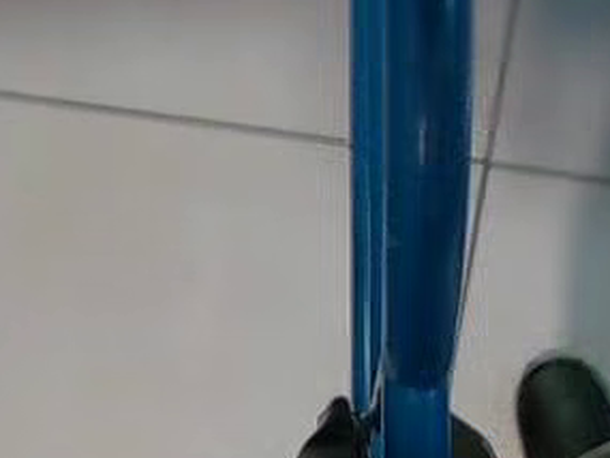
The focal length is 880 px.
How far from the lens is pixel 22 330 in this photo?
659 mm

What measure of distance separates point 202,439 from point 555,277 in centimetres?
27.2

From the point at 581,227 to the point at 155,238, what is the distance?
300mm

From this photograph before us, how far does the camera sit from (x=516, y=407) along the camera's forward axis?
580 mm

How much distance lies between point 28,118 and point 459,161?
25.74 inches

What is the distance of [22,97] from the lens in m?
0.676

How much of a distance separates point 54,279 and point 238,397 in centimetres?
16.8

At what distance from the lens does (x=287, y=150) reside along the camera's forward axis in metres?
0.625

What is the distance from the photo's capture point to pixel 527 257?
587 mm

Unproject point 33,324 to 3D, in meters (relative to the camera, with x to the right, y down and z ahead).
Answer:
(-0.204, 0.072, 0.658)

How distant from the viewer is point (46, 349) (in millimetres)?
653

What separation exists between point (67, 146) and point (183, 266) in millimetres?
129

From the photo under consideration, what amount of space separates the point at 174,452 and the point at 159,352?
0.241 ft

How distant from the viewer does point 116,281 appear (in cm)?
64.7

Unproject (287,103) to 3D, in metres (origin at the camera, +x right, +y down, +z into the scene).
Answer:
(-0.011, -0.088, 0.629)

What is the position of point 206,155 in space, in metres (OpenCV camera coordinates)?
(-0.070, -0.053, 0.639)

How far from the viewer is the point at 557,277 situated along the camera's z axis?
0.582 meters

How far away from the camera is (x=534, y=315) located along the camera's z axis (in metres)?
0.583
